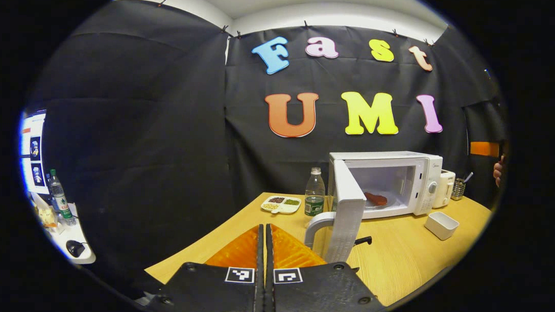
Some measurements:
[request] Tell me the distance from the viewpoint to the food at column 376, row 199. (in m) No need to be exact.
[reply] 0.49
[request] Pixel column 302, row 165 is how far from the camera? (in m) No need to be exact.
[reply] 0.86
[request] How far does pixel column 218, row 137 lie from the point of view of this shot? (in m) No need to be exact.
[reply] 0.84
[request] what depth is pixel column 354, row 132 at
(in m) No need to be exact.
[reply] 0.81
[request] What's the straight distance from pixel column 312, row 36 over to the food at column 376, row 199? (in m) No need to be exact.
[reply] 1.16
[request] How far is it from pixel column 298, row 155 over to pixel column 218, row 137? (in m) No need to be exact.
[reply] 0.45
